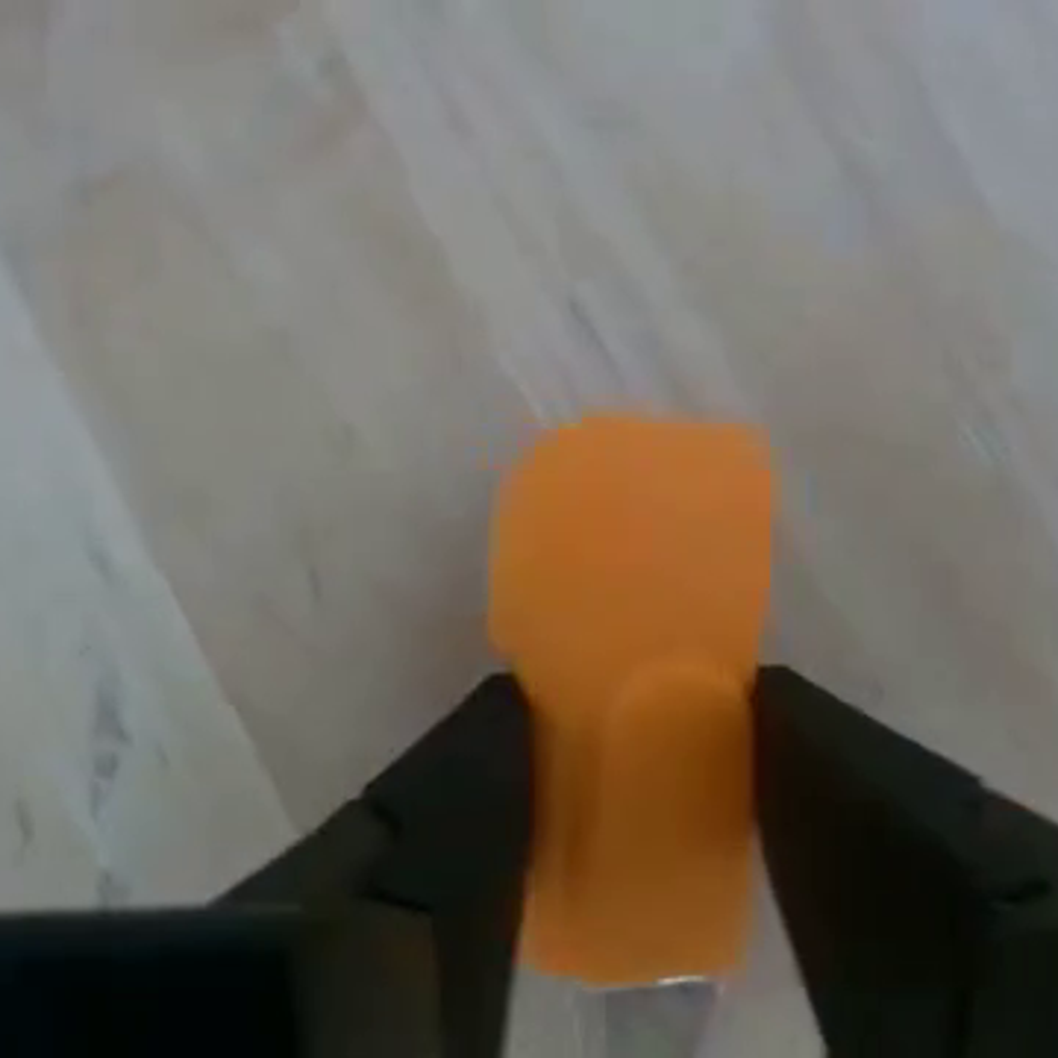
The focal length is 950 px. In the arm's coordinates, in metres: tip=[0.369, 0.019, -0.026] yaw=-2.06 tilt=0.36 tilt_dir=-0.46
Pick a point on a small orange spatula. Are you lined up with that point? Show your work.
Small orange spatula: pixel (630, 592)
Going straight down, the gripper lands at: (630, 704)
Error right in the picture ≈ -0.002 m
Error up in the picture ≈ 0.014 m
Picture right, in the arm's axes = (cos(yaw), sin(yaw)) = (cos(-2.06), sin(-2.06)) = (-0.470, -0.883)
Picture up, in the arm's axes = (-sin(yaw), cos(yaw)) = (0.883, -0.470)
Move = error right × picture right + error up × picture up = -0.002 × (-0.470, -0.883) + 0.014 × (0.883, -0.470) = (0.013, -0.005) m
Goal = tip + move = (0.369, 0.019) + (0.013, -0.005) = (0.382, 0.014) m
Distance to move = √(0.013² + (-0.005)²) = 0.014 m
Lined up (within 0.02 m)? 0.014 < 0.02, so yes
